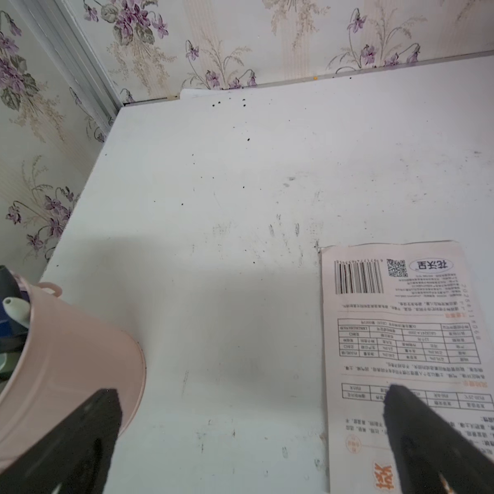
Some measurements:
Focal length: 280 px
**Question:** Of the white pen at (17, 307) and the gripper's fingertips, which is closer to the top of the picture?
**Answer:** The white pen at (17, 307) is nearer the top of the picture than the gripper's fingertips.

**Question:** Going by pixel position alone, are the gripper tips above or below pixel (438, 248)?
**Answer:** The gripper tips appear below pixel (438, 248) in the shot.

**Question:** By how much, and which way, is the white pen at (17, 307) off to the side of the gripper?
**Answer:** Just about 0.115 m left.

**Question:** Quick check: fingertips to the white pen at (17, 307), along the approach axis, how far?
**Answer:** 0.045 m in the pointing direction.

